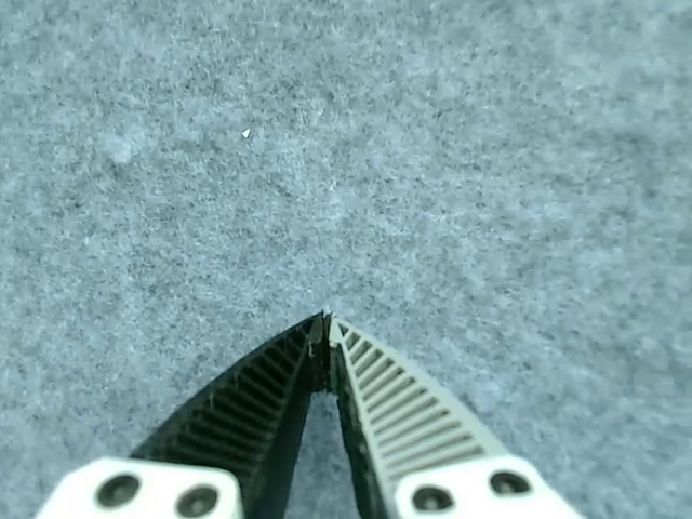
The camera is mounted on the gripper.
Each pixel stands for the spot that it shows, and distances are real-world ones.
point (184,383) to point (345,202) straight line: 6.6 centimeters
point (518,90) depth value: 11.9 centimeters
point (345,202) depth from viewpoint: 12.6 centimeters
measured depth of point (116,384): 13.8 centimeters
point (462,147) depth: 12.1 centimeters
